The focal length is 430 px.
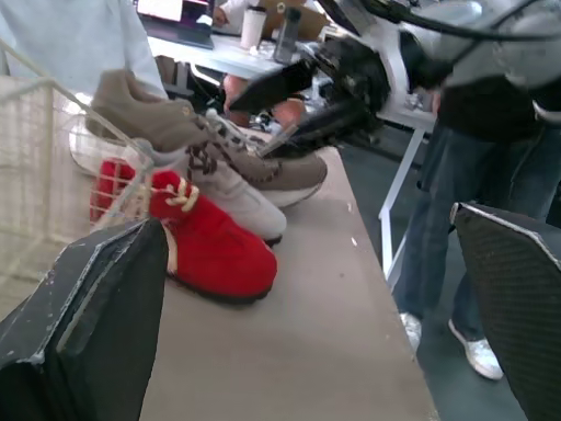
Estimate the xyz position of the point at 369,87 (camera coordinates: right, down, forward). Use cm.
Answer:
(6.5, -9.0, 31.7)

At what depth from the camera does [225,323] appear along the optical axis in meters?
0.31

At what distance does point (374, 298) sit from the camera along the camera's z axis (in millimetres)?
378

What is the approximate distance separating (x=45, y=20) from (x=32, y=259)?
0.74m

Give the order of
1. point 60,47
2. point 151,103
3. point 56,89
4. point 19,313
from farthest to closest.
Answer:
point 60,47, point 151,103, point 56,89, point 19,313

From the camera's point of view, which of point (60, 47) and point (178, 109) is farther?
point (60, 47)

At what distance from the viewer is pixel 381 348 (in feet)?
1.08

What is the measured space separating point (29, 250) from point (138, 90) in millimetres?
192

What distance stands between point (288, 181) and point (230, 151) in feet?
0.24

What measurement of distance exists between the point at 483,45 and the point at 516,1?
0.116ft

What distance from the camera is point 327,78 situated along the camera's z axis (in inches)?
13.70

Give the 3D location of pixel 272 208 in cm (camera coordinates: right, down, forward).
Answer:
(-0.7, -0.2, 40.9)

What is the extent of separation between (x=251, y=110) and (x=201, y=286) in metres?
0.17

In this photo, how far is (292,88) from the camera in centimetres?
37.7

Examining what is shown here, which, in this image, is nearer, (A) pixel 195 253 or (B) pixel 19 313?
(B) pixel 19 313

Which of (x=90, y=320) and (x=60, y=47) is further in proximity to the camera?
(x=60, y=47)

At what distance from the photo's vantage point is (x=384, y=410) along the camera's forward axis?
27.8 cm

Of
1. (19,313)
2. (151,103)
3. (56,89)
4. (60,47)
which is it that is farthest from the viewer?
(60,47)

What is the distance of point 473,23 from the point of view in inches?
12.51

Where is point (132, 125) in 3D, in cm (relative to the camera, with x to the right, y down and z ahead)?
(-14.6, -8.4, 42.3)

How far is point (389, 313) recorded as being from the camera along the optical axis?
1.200 ft

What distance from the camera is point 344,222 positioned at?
1.619 ft

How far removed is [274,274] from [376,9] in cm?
20.7
